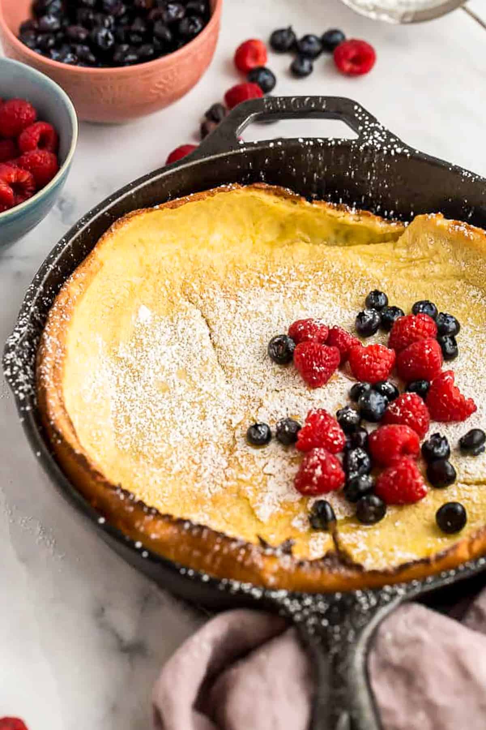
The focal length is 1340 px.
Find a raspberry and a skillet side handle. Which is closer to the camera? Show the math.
Raspberry: at (319, 474), depth ≈ 57.5 cm
Skillet side handle: at (291, 111), depth ≈ 67.4 cm
Comparison: 57.5 < 67.4
Answer: raspberry
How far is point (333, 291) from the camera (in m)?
0.668
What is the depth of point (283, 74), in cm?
81.1
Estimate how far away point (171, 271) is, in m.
0.667
